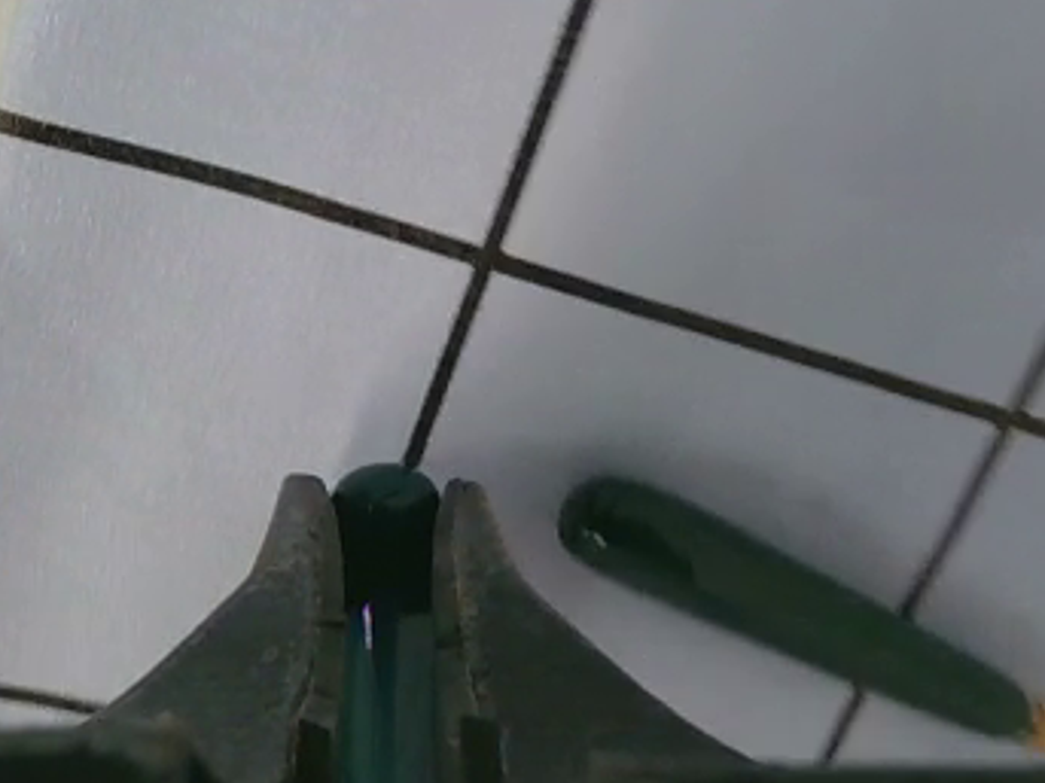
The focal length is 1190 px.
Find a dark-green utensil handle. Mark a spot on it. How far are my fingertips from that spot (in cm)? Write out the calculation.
Where the fingertips would meet: pixel (393, 502), depth ≈ 14.9 cm
Dark-green utensil handle: pixel (647, 537), depth ≈ 16.8 cm
Forward = object depth − fingertip depth = 16.8 − 14.9 = 1.9 cm
Right of the fingertips ≈ 3.5 cm
Down from the fingertips ≈ 0.7 cm
Straight-line distance = √(forward² + right² + down²) = √(1.9² + 3.5² + 0.7²) = 4.0 cm
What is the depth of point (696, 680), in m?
0.184
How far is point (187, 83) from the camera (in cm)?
14.5
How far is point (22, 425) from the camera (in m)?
0.160
